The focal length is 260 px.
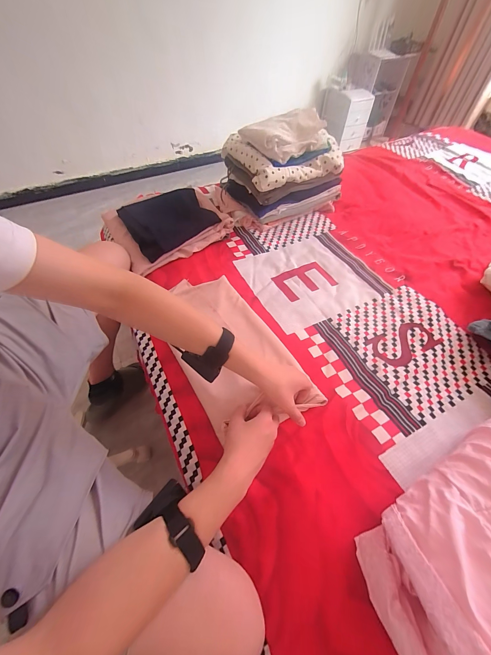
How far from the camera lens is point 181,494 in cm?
34.9

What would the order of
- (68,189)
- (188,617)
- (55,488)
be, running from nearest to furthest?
(188,617) → (55,488) → (68,189)

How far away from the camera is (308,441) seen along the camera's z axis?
47.2cm

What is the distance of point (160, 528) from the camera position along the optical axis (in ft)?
1.006

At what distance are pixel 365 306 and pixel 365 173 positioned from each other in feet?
2.590

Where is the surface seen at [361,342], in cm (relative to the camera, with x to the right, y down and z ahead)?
(27.6, 3.7, 61.2)

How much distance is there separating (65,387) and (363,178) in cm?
128.6

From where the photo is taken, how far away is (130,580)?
263 millimetres

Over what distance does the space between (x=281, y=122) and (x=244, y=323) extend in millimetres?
664

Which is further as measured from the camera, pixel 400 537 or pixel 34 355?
pixel 34 355

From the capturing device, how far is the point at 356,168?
1.160 metres

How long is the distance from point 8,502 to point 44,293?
270 mm

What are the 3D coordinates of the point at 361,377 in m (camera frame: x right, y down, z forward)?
(0.253, 0.109, 0.562)

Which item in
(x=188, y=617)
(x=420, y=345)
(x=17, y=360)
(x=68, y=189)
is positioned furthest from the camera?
(x=68, y=189)

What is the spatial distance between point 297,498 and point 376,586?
135 millimetres

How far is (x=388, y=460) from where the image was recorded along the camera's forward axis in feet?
1.502

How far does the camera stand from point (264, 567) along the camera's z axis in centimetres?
38.2

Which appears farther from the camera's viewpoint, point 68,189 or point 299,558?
point 68,189

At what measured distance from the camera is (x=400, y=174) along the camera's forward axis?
111.6 centimetres

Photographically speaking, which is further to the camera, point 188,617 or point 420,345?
point 420,345

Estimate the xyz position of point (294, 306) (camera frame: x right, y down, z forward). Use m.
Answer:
(0.130, -0.056, 0.681)

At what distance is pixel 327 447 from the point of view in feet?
1.531

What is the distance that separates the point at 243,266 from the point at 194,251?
155 mm
